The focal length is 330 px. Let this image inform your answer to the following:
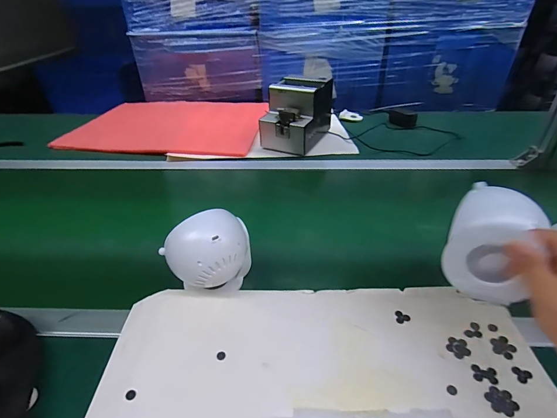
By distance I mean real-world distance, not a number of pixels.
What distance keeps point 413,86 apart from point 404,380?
3.441ft

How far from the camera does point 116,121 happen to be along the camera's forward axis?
1.043 metres

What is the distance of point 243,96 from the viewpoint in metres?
1.161

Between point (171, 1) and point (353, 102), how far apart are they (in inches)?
26.13

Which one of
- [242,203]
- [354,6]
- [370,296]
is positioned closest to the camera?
[370,296]

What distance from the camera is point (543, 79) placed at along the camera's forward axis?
121.9 centimetres

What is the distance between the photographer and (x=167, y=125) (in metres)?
1.021

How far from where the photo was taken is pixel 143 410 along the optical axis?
346 mm

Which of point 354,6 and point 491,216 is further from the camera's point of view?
point 354,6

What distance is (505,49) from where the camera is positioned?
1.068m

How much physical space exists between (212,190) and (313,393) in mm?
959

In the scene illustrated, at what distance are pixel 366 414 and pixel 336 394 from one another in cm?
5.0

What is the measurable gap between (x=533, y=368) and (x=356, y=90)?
974mm

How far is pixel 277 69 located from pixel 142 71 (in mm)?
461

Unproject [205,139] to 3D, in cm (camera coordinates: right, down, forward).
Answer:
(-20.8, -19.7, 94.0)

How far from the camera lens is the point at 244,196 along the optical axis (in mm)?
1281

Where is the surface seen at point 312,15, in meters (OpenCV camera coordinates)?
(0.102, -0.596, 1.030)

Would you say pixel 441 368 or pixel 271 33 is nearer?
pixel 441 368

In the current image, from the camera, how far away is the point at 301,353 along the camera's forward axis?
1.277 ft

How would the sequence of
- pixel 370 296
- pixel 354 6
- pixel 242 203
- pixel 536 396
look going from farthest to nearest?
pixel 242 203 → pixel 354 6 → pixel 370 296 → pixel 536 396

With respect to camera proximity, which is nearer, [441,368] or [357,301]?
[441,368]

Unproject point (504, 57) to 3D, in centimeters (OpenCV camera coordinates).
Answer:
(72.1, -48.5, 108.1)

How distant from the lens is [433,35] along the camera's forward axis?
105.5cm
